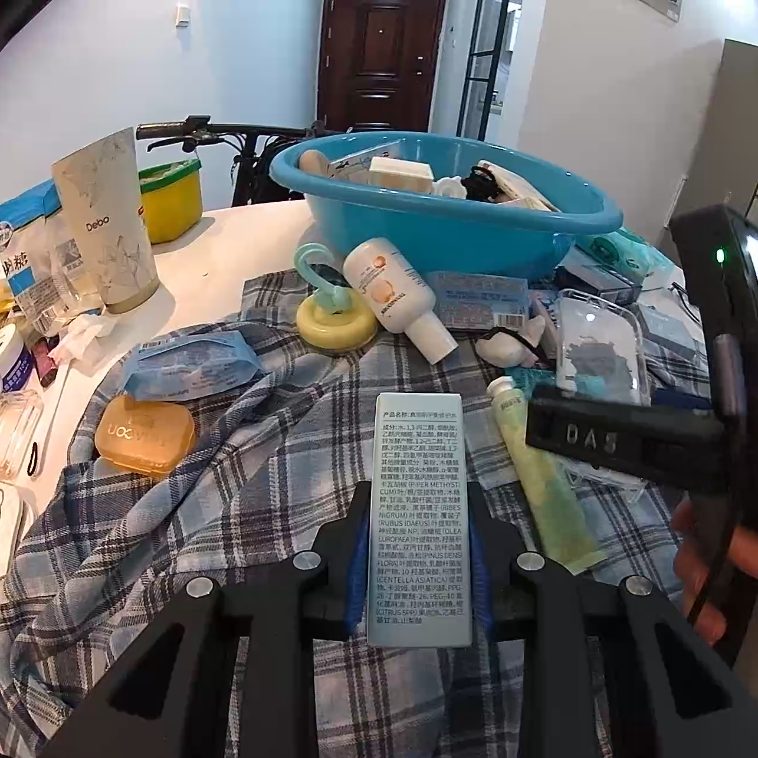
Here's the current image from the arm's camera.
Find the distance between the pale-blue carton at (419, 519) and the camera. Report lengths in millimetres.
98
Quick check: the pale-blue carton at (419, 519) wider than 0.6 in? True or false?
true
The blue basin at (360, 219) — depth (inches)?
9.3
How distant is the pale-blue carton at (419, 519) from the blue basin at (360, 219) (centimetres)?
21.8
